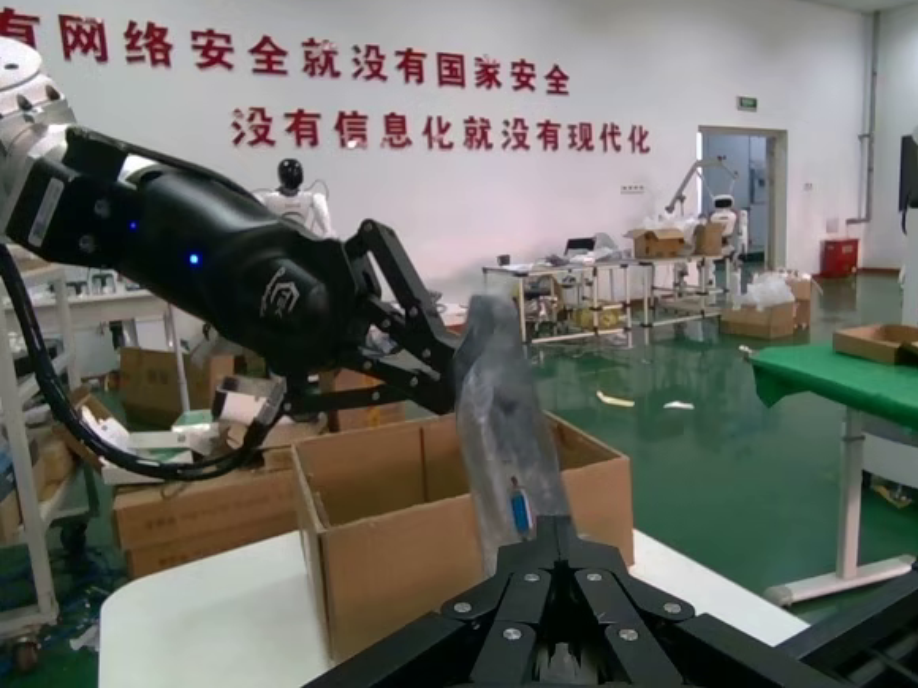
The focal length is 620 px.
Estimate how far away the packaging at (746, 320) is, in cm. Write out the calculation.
Physical span ≈ 55.1 cm
Edges: (720, 320), (793, 320)
Span in the image = 793 - 720 = 73 px
Distance from the camera = focal length × physical span / span in the image = 620 × 55.1 / 73 = 468.0 cm
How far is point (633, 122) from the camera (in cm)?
630.7
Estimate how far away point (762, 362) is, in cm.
160.8
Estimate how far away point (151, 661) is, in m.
0.59
